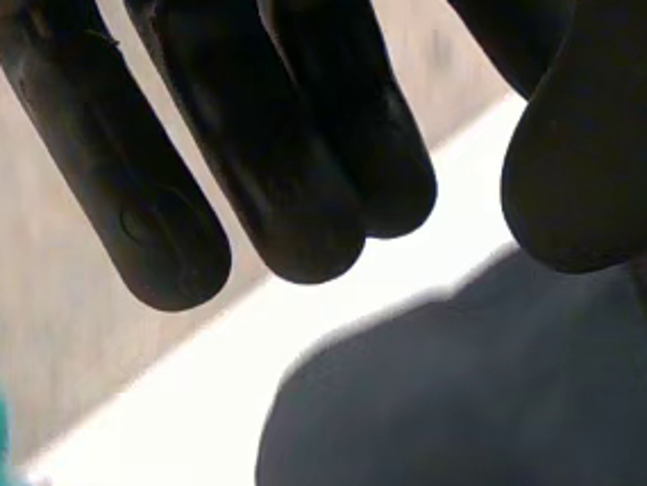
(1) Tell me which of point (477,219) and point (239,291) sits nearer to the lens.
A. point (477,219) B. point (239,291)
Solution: A
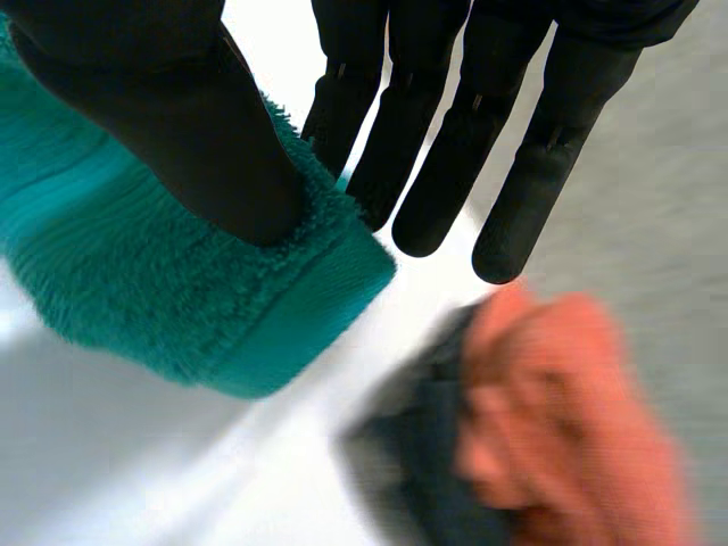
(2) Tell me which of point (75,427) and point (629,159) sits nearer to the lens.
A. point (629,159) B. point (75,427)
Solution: B
